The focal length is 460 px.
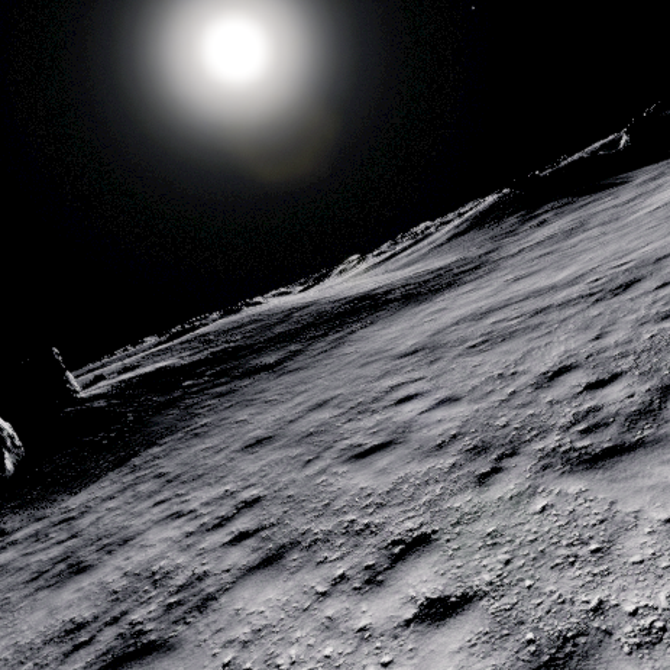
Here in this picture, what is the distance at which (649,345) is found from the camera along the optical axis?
6.63 m

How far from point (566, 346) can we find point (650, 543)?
5308 mm

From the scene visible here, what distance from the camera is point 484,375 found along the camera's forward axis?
29.0ft

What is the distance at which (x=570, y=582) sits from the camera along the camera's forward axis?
3.50m

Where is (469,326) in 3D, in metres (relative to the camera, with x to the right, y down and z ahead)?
(3.85, -0.24, 12.77)

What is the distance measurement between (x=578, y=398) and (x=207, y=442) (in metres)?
10.3

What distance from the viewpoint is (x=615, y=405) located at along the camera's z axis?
556 centimetres

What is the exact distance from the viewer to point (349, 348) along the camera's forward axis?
663 inches

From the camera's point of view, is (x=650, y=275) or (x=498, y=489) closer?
(x=498, y=489)

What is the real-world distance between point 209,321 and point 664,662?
173 feet

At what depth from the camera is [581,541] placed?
12.6ft

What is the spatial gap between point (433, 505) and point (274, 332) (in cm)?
1982

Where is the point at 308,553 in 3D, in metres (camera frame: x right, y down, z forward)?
(-0.30, 2.75, 5.94)

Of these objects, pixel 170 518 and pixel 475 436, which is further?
pixel 170 518

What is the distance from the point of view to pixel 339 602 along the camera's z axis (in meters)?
4.74

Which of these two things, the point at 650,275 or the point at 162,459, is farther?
the point at 162,459

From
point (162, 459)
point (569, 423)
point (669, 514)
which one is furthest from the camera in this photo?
point (162, 459)

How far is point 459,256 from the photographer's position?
86.0 feet

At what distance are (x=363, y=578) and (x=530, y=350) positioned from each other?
5796 mm

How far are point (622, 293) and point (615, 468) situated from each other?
6.45 m

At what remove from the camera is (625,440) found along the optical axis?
483 centimetres

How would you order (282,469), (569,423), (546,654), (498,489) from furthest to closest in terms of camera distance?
(282,469), (569,423), (498,489), (546,654)

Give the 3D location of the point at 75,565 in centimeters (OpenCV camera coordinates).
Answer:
(-486, 438, 947)
